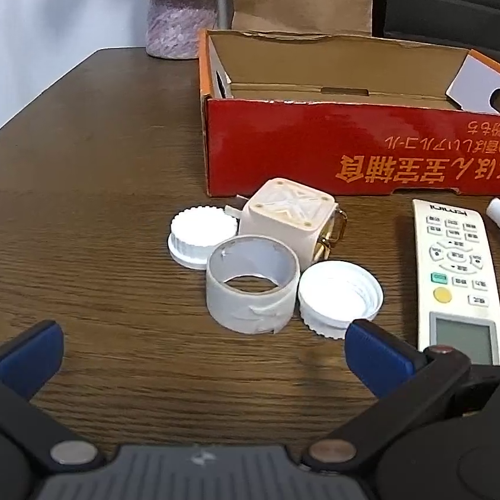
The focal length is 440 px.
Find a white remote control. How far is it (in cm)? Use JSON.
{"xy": [459, 301], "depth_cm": 19.2}
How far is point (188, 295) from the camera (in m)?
0.23
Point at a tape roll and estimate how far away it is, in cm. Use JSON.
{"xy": [242, 256], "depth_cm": 22.9}
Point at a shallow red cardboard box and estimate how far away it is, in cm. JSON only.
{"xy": [337, 114], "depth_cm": 26.3}
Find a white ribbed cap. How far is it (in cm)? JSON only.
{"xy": [199, 229], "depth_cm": 24.7}
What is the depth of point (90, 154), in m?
0.36
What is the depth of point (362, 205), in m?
0.29
